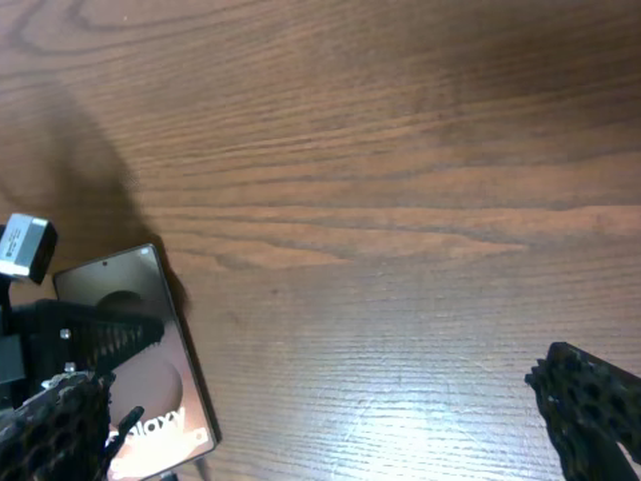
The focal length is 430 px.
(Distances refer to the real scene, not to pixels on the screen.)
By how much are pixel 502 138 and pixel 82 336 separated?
0.289m

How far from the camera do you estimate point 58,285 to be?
1.170 ft

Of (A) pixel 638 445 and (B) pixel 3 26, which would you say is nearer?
(A) pixel 638 445

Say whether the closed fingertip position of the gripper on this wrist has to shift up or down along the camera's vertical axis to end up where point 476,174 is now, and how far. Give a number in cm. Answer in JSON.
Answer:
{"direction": "up", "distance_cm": 7.4}

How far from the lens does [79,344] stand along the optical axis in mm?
272

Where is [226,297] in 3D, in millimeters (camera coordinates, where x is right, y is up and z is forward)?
(-70, -42, 320)

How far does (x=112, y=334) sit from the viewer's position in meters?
0.284

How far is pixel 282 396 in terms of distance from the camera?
30.0 cm

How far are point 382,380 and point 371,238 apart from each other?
0.296 ft

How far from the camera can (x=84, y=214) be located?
0.377 metres

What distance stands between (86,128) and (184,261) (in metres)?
0.165

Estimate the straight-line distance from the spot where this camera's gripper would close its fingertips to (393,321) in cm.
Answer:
18.8

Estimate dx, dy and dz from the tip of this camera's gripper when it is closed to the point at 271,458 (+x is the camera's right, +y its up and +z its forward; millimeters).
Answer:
(-31, -118, 206)

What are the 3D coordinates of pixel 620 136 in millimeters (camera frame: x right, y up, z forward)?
(162, 56, 237)

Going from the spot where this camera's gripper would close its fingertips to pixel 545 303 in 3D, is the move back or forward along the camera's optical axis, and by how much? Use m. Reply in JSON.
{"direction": "forward", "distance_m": 0.151}

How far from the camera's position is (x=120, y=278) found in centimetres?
34.3

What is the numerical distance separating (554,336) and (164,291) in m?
0.267

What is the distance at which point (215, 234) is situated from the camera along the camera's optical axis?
0.326 m

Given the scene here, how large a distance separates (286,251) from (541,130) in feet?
0.575

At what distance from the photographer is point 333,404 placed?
0.942ft

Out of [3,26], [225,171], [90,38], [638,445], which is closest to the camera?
[638,445]

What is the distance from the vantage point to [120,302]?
34.2 cm

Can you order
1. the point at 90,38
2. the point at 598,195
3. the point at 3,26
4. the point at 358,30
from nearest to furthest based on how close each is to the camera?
the point at 598,195 → the point at 358,30 → the point at 90,38 → the point at 3,26

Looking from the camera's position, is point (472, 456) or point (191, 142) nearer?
point (472, 456)

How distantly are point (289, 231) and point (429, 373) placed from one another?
13.0 cm

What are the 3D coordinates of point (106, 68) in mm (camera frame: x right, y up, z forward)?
(-191, 153, 377)

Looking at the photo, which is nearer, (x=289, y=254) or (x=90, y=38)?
(x=289, y=254)
